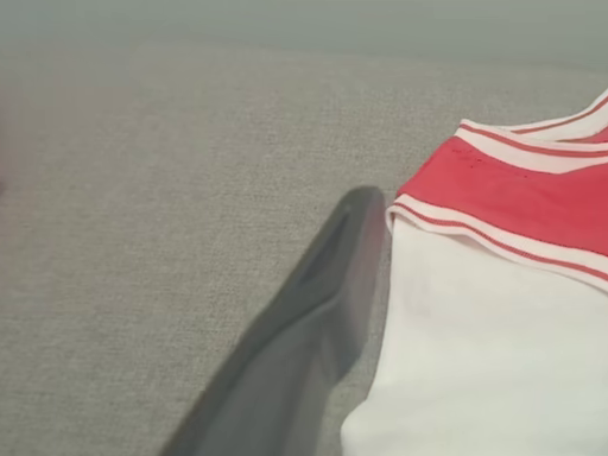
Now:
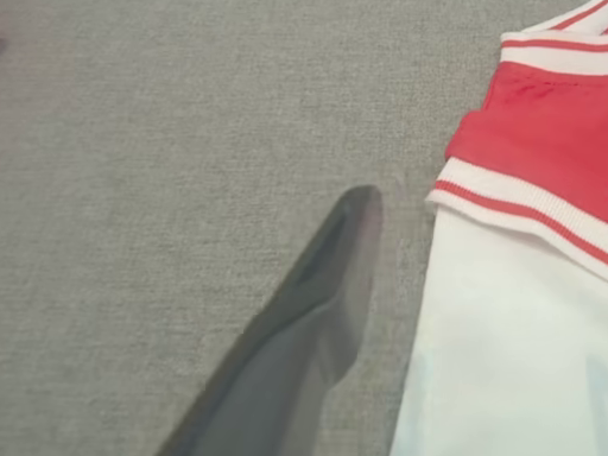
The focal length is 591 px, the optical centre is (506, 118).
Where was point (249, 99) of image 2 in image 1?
[230, 258]
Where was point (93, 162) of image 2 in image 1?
[81, 313]
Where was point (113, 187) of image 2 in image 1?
[99, 339]
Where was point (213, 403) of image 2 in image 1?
on the gripper
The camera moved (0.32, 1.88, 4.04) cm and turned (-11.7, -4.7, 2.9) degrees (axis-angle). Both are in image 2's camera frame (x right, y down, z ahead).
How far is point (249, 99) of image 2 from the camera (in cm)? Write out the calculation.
In image 1: (230, 258)
Lens distortion: small
With the camera's turn undone = (230, 258) rotated by (11.7, 4.7, -2.9) degrees = (298, 144)
Shift in x = 298 - 249 = 49 px
Pixels from centre = 298 - 506 = -208 px
Depth = (focal length * move right - pixels from centre * move ahead) / shift = (591 * 0.32 - (-208) * 4.04) / 49 = (189.12 - (-840.32)) / 49 = 1029.44 / 49 = 21.0 cm
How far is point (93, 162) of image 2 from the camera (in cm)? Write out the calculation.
In image 1: (81, 313)
Lens distortion: too large to triangulate
Depth by eye: about 19.5 cm
